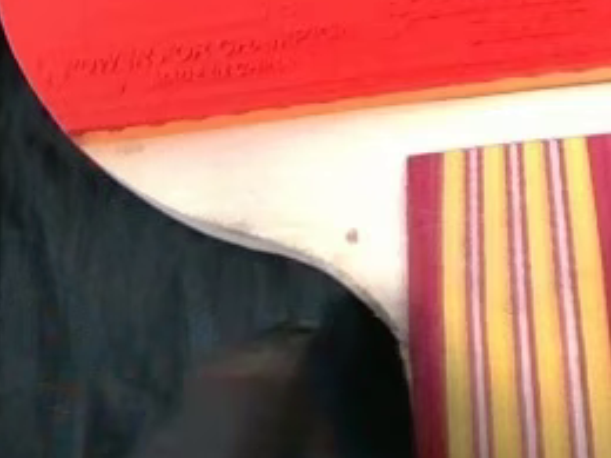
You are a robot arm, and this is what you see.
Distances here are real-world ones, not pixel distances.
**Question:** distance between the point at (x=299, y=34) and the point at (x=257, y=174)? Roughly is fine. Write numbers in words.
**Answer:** Two centimetres

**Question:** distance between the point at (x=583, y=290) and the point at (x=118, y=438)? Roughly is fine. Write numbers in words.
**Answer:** Six centimetres

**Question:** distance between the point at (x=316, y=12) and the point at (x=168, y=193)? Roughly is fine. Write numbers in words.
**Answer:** Three centimetres

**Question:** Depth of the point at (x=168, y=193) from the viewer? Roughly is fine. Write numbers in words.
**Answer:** Eleven centimetres

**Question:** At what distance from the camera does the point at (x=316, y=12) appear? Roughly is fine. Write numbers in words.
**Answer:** Twelve centimetres

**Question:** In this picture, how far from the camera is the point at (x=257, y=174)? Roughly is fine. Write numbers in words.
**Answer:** Eleven centimetres

